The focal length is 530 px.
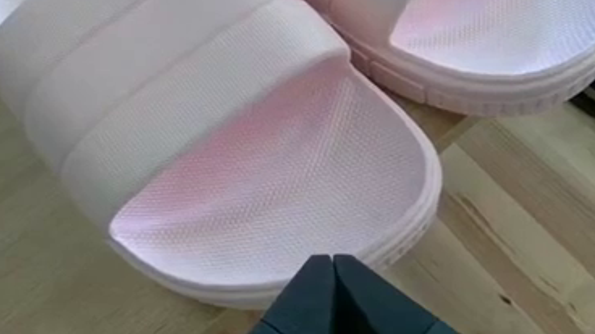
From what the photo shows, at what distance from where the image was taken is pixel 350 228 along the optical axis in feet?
0.50

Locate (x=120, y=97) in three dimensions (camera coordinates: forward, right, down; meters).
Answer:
(0.149, -0.051, -0.020)

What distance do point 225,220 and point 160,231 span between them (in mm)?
20

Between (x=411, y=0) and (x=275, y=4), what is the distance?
4.4 cm

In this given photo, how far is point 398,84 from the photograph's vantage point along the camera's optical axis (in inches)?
7.03

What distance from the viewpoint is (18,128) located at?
0.701 feet

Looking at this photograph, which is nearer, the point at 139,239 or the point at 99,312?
the point at 139,239

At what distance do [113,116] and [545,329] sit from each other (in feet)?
0.85

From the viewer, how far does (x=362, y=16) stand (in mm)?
173

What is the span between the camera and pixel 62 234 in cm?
19.1

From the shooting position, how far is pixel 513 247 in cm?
31.3

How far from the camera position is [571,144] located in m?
0.34

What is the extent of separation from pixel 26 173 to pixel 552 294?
0.28m

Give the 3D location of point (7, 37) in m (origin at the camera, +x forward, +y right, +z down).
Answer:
(0.156, -0.087, -0.039)

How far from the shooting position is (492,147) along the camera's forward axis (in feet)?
1.14

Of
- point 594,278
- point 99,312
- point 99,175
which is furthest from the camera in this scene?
point 594,278

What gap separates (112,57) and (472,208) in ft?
0.81

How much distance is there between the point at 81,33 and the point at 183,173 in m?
0.05

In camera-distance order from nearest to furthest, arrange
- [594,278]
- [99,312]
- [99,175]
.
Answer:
[99,175], [99,312], [594,278]

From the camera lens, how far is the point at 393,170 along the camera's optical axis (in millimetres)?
158

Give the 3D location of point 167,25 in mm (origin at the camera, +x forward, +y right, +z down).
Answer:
(153, -38, -41)

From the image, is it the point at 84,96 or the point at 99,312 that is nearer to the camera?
the point at 84,96
